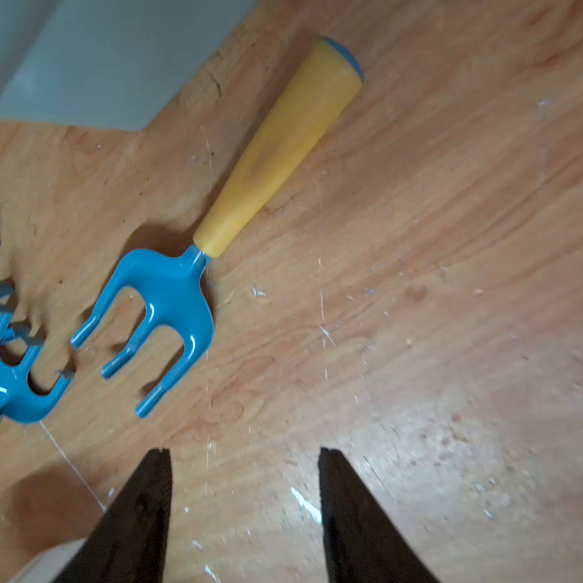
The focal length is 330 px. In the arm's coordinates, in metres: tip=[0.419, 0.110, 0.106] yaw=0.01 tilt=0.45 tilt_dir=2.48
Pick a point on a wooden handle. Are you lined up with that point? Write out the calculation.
Wooden handle: pixel (324, 86)
Spot straight below the gripper: (313, 354)
Error right in the picture ≈ 0.004 m
Error up in the picture ≈ 0.118 m
Picture right, in the arm's axes = (cos(yaw), sin(yaw)) = (cos(0.01), sin(0.01)) = (1.000, 0.010)
Picture up, in the arm's axes = (-sin(yaw), cos(yaw)) = (-0.010, 1.000)
Move = error right × picture right + error up × picture up = 0.004 × (1.000, 0.010) + 0.118 × (-0.010, 1.000) = (0.003, 0.118) m
Target = tip + move = (0.419, 0.110) + (0.003, 0.118) = (0.422, 0.228) m
Length of the move = √(0.003² + 0.118²) = 0.118 m
Lined up (within 0.02 m)? 0.118 ≥ 0.02, so no
